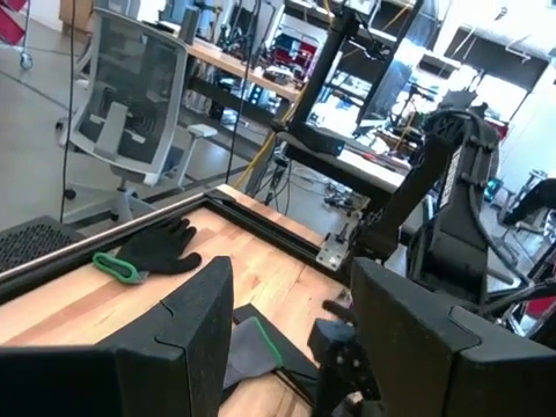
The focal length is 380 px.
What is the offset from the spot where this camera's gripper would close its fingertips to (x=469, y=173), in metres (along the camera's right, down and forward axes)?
(0.229, -0.063, 0.358)

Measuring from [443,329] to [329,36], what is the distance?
126.1 cm

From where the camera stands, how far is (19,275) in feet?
1.52

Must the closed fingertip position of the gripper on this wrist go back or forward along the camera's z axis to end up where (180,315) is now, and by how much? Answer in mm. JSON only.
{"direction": "back", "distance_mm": 42}

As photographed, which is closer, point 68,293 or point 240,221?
point 68,293

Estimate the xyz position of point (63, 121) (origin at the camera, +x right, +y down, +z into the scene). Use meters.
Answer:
(-1.878, -0.763, 3.199)

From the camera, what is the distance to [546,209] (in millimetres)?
4145

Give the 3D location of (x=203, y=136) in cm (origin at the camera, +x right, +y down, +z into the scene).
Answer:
(-39.9, -38.4, 198.9)

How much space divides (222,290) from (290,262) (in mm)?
739

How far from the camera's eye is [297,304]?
2.248 feet

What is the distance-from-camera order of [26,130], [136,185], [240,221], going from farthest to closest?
1. [26,130]
2. [136,185]
3. [240,221]

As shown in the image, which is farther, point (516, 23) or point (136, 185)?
point (516, 23)

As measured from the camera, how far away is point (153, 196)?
261.3 centimetres

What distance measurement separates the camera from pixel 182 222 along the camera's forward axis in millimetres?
736

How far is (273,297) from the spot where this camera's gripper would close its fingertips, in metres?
0.58

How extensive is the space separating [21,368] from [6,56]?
5.39 metres

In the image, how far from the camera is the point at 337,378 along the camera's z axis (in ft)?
1.34

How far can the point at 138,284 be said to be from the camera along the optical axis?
55.7 centimetres

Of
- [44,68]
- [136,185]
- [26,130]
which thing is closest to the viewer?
[136,185]

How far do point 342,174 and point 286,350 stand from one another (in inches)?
27.52

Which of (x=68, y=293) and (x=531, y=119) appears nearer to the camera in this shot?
(x=68, y=293)

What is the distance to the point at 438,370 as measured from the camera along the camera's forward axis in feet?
0.21

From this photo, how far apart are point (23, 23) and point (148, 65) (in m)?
3.06

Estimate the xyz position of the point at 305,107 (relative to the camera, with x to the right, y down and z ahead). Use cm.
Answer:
(8.8, -33.2, 124.0)

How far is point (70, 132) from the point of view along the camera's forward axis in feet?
5.99

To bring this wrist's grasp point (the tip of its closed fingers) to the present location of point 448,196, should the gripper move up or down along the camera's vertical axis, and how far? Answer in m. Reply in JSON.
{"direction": "up", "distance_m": 0.035}

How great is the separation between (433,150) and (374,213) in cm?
19.5
